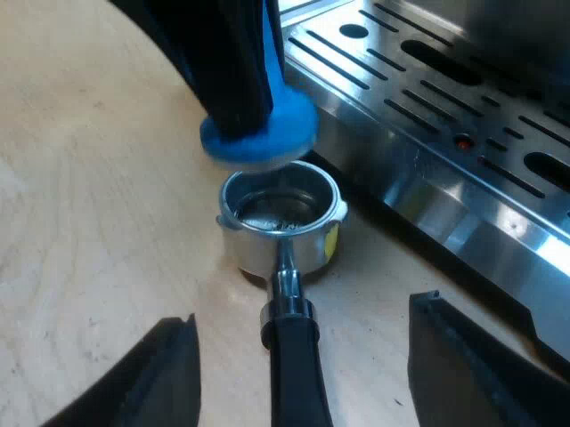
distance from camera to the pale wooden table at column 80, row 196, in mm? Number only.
311
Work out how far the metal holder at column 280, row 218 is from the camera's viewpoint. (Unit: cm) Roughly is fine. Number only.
28
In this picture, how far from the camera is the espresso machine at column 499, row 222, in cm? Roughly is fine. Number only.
25
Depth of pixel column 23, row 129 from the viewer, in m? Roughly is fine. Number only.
0.35
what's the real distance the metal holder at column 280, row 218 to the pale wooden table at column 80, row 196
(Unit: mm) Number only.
118
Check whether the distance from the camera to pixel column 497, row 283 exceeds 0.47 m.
No.
